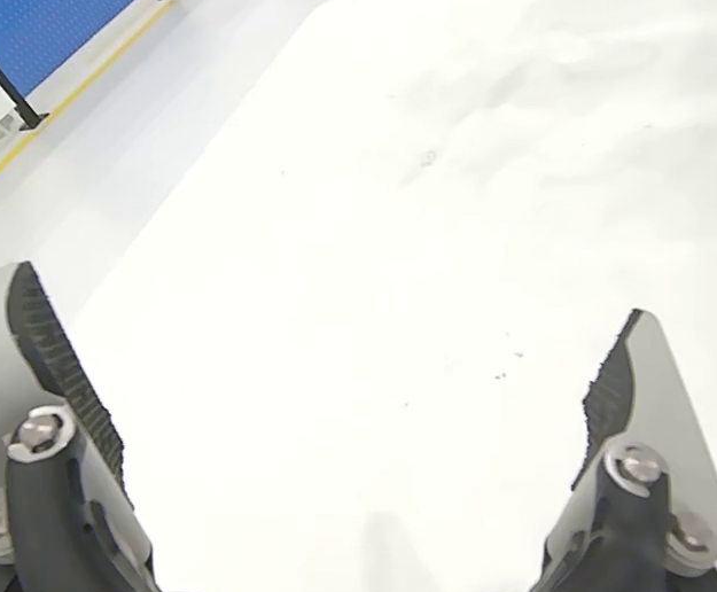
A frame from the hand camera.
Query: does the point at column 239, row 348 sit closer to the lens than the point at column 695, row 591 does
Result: No.
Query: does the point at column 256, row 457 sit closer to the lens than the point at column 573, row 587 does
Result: No.
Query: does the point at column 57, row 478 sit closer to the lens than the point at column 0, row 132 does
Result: Yes.
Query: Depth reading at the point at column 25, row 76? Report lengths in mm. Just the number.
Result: 2926
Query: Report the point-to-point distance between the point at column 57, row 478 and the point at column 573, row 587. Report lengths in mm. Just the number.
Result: 73
